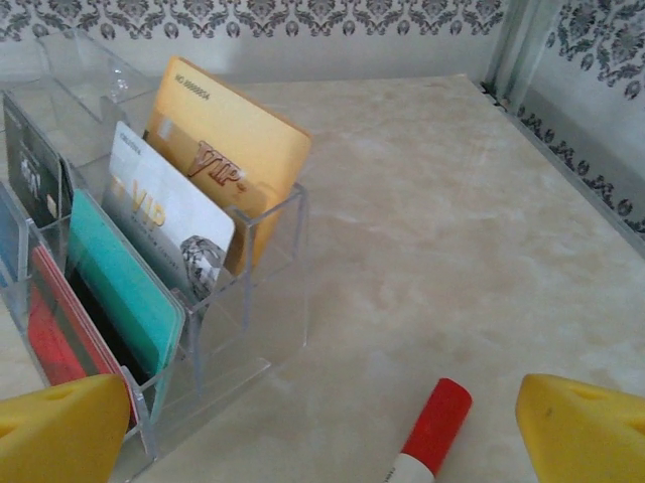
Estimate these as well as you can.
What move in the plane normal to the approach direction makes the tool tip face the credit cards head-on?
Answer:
3.2 centimeters left and 4.4 centimeters up in the gripper frame.
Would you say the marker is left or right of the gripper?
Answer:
Right!
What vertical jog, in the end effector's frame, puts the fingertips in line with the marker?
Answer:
6.3 centimeters down relative to the gripper axis.
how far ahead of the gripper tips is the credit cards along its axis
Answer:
Around 7.5 centimeters forward.
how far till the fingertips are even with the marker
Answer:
Approximately 4.3 centimeters.
